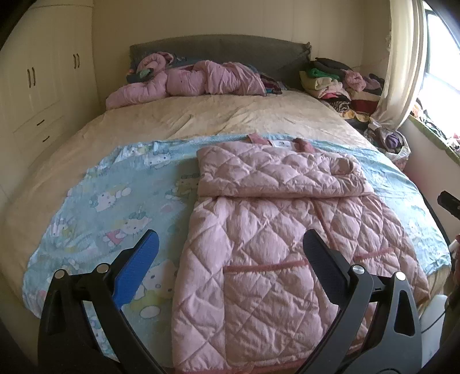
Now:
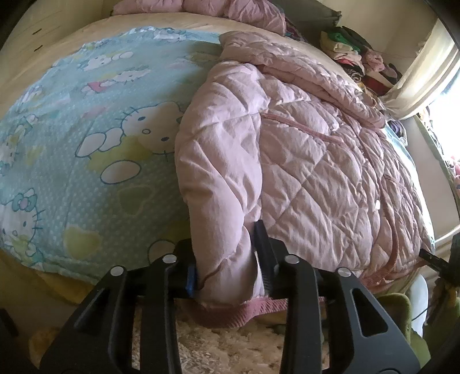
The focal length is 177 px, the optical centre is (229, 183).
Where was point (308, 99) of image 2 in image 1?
[273, 217]
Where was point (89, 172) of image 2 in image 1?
[132, 312]
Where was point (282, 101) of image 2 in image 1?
[243, 243]
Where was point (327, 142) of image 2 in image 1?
[279, 271]
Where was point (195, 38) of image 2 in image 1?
[178, 154]
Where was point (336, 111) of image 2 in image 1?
[307, 206]
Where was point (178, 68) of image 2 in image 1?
[167, 212]
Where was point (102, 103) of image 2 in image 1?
hidden
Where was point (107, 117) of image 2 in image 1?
hidden
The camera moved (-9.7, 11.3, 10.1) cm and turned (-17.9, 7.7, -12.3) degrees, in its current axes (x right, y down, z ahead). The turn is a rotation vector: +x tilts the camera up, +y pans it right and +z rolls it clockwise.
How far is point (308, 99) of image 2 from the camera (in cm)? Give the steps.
In image 1: (273, 217)
Lens distortion: too large to triangulate
Estimated depth ≈ 25.7 cm
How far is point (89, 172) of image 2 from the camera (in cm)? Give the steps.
In image 1: (132, 312)
Lens distortion: too large to triangulate
Estimated depth ≈ 12.2 cm
